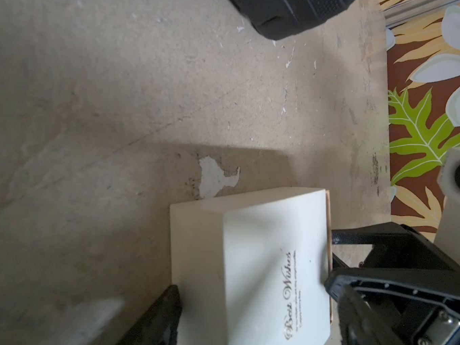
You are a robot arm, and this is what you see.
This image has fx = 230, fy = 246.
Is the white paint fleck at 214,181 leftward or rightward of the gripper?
left
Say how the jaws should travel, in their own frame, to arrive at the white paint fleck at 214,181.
left by 0.026 meters; up by 0.028 meters; forward by 0.045 meters
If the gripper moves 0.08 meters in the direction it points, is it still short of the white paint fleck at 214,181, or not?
no
